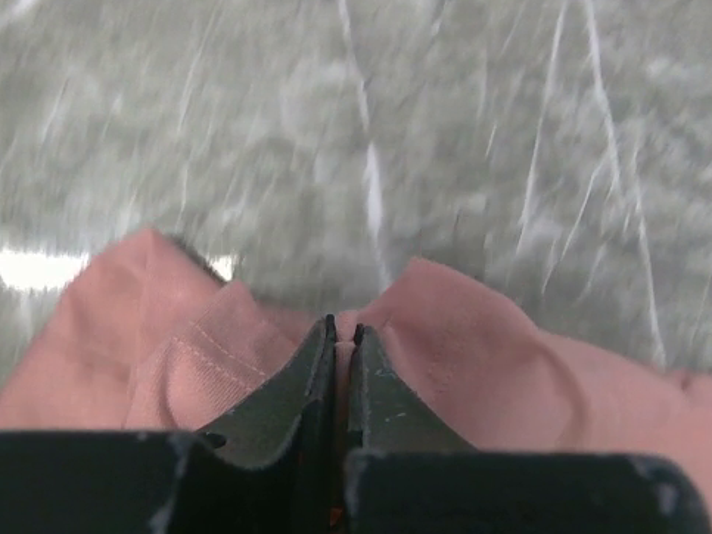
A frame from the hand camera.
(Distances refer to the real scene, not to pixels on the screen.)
The spot at pixel <271, 275> and the spot at pixel <75, 369> are three inches apart.
Along the camera's viewing axis, the spot at pixel <218, 182> is eight inches out.
Relative to the camera, the spot at pixel <152, 222> sits at a depth of eight inches.
Measured from the camera, the spot at pixel <633, 198> is nine inches away.
Between the spot at pixel <15, 400> and the spot at pixel <218, 182>, the distance is four inches.
